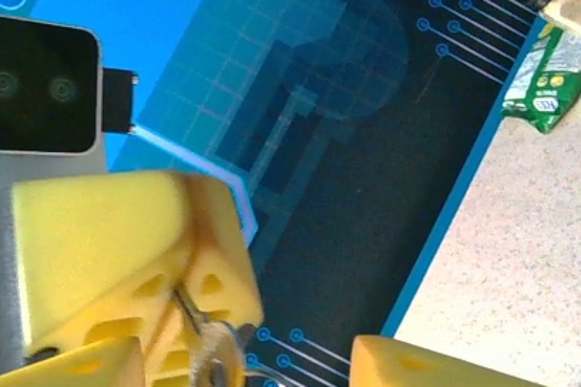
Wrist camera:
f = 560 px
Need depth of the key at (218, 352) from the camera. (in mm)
Approx. 118 millimeters
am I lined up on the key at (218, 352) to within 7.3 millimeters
No
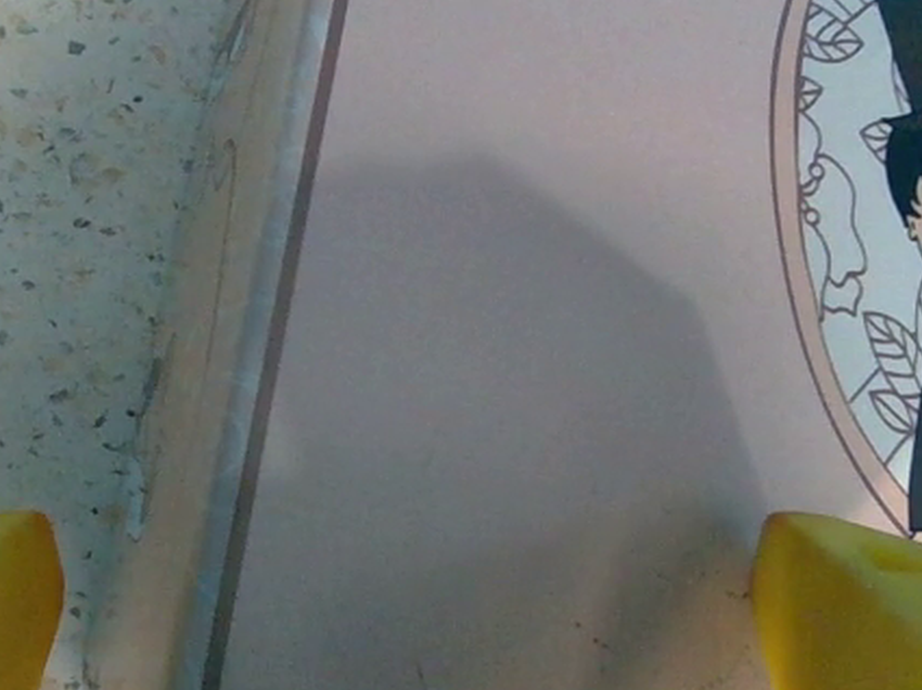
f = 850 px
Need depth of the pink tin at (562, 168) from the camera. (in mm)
Approx. 97 millimeters
